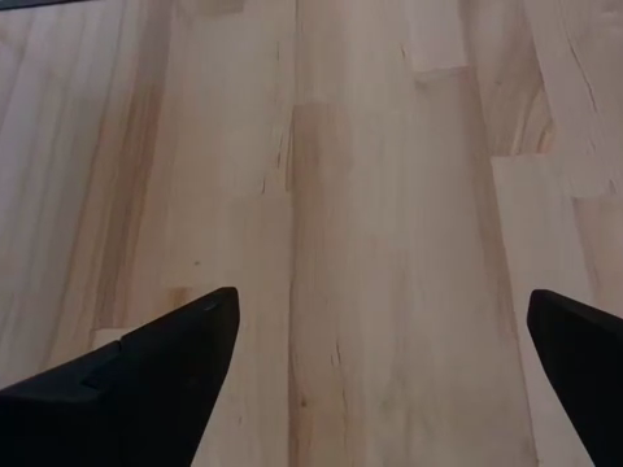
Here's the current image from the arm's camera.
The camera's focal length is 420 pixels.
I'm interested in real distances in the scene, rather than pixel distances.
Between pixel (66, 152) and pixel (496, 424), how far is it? 37.1 cm
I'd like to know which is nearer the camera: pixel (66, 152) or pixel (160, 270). pixel (160, 270)
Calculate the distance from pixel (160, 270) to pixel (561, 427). 26.9 cm
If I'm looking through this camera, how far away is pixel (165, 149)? 33.9 cm
